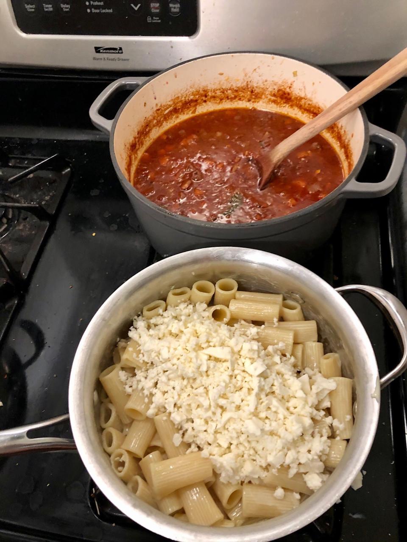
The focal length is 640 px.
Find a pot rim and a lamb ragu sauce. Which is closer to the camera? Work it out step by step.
Pot rim: at (243, 224), depth: about 56.6 cm
Lamb ragu sauce: at (228, 170), depth: about 70.9 cm
Comparison: 56.6 < 70.9
Closer: pot rim
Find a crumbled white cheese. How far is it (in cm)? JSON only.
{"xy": [230, 394], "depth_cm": 54.3}
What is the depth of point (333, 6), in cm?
63.7
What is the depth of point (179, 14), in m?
0.664
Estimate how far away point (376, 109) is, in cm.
74.2
